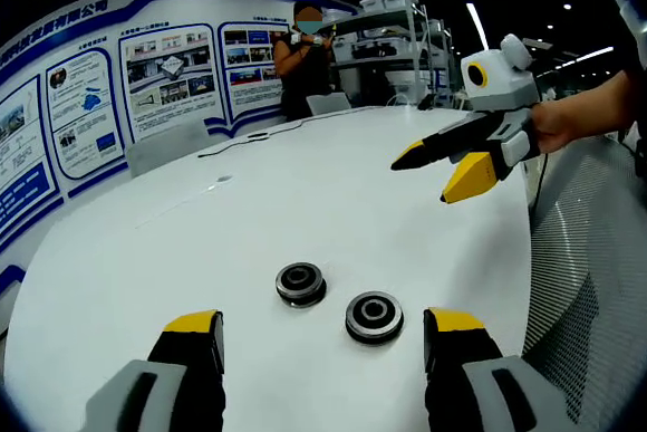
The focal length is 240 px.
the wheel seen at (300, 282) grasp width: 4.1 centimetres.
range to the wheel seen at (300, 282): 19.2 centimetres.
